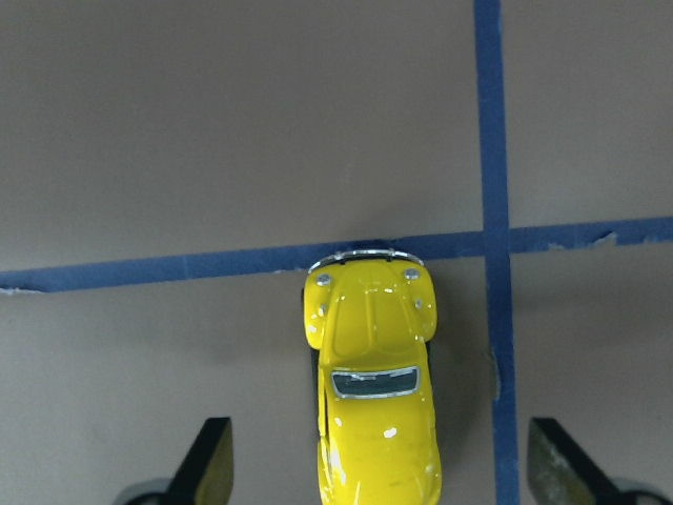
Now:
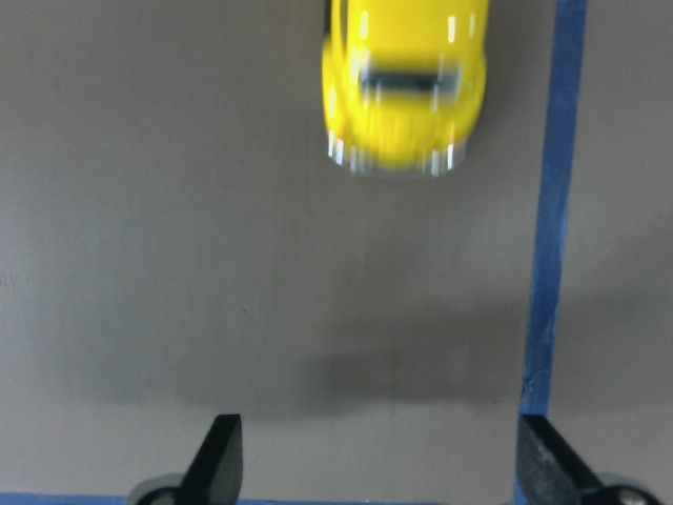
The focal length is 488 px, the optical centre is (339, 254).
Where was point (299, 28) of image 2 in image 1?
[295, 434]
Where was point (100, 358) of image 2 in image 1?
out of view
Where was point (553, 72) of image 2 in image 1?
[498, 439]
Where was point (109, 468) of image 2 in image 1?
out of view
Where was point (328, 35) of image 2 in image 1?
[319, 449]
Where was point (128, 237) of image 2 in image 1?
out of view
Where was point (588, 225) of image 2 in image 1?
out of view
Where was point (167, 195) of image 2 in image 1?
out of view
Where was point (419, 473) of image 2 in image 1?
out of view
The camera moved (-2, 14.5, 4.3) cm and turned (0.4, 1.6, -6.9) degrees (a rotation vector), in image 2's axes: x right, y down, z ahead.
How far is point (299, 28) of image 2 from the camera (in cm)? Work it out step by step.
Match in image 1: (295, 434)
Lens distortion: small
Corrected for the turn = (295, 434) rotated by (-0.4, -1.6, 6.9) degrees = (259, 431)
Parallax in y = 431 - 28 = 403 px
Pixels from centre = 431 - 254 = 177 px
Depth = (focal length * move down - pixels from centre * move ahead) / parallax = (488 * 14.5 - 177 * 4.3) / 403 = (7076 - 761.1) / 403 = 6314.9 / 403 = 15.7 cm
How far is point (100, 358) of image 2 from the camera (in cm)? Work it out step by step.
Match in image 1: out of view, so can't triangulate
Depth by eye ≈ 17.0 cm
